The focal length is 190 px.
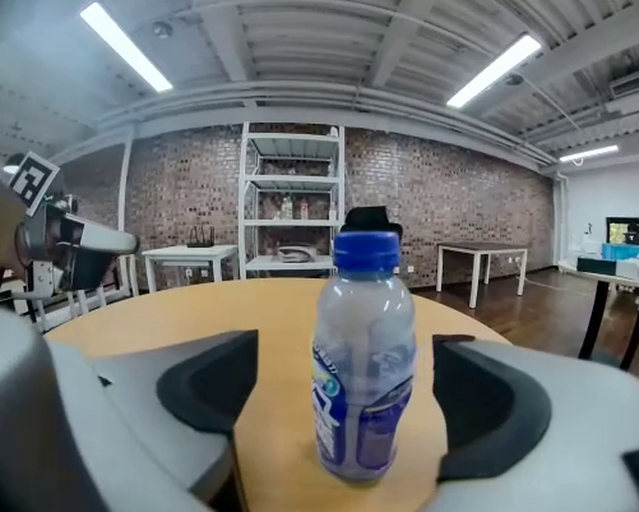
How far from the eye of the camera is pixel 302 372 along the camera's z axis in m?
0.300

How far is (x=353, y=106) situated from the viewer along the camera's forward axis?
194.5 cm

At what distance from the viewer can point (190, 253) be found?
1569 mm

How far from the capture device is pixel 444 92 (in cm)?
178.4

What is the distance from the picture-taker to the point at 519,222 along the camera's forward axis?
8.197ft

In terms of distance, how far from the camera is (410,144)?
2.264 metres

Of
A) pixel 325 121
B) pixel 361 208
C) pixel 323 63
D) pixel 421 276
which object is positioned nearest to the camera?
pixel 361 208

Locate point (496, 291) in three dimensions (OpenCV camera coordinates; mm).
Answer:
(2577, 584, 2136)

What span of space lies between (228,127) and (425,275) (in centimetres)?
340.1

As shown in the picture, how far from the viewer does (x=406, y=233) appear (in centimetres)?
242.3

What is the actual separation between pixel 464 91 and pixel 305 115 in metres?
1.888

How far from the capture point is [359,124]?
2.187 m

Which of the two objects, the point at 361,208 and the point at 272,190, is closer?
the point at 361,208

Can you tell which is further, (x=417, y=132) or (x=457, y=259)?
(x=457, y=259)

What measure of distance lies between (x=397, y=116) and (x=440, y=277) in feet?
7.934

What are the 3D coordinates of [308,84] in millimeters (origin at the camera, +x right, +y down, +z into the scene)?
(-174, -1811, 1621)

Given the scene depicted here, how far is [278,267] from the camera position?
1.778 metres

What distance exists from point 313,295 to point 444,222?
2649 millimetres

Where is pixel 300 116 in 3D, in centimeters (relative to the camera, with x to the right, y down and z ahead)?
(-29.1, -179.3, 215.1)

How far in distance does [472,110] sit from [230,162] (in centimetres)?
351.2

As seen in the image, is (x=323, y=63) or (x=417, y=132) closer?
(x=323, y=63)

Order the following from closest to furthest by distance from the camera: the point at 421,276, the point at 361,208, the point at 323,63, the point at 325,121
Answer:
1. the point at 361,208
2. the point at 323,63
3. the point at 325,121
4. the point at 421,276

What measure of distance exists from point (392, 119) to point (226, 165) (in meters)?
2.322
